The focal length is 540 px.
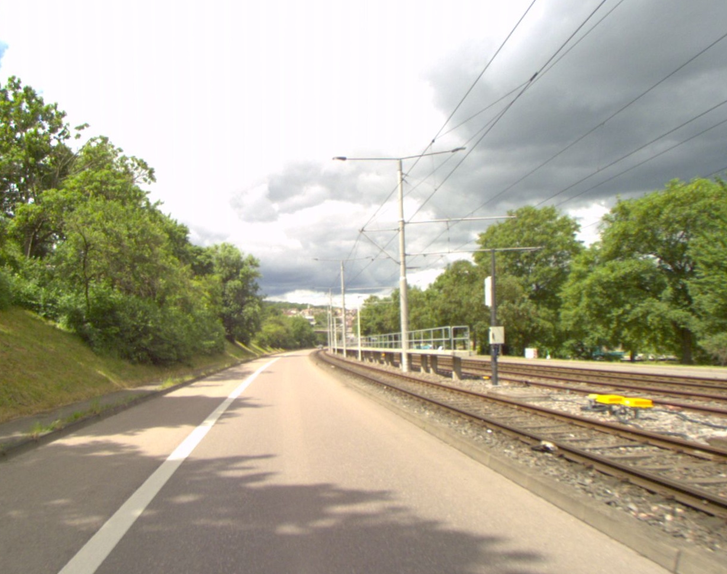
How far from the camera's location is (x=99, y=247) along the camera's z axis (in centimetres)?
1857

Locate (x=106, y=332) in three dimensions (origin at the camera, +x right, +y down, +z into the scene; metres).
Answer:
(-10.43, 1.77, 20.07)

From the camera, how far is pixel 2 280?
18435mm

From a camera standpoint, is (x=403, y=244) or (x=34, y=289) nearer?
(x=34, y=289)

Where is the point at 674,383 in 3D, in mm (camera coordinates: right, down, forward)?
(9332, 3141, 18522)

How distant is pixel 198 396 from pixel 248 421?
6.22 m

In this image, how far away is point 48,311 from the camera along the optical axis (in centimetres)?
1993

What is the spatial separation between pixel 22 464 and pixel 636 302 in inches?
1586

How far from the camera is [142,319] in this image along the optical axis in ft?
76.7

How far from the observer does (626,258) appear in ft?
160

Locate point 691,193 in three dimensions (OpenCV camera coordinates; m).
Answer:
(20.12, -5.57, 39.77)

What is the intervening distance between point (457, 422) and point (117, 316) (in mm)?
15428

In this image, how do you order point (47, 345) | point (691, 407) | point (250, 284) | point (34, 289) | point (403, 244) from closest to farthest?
point (691, 407), point (47, 345), point (34, 289), point (403, 244), point (250, 284)

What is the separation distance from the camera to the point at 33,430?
888 cm

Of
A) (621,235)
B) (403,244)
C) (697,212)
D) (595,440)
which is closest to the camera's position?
(595,440)

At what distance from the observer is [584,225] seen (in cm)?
6384

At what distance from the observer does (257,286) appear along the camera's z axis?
75163 millimetres

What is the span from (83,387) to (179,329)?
14417 mm

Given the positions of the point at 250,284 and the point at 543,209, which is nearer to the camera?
the point at 543,209

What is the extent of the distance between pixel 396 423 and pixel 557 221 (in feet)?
184

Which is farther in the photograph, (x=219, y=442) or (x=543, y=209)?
(x=543, y=209)

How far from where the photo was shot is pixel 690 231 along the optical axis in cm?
4179

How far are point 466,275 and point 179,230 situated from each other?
30305mm
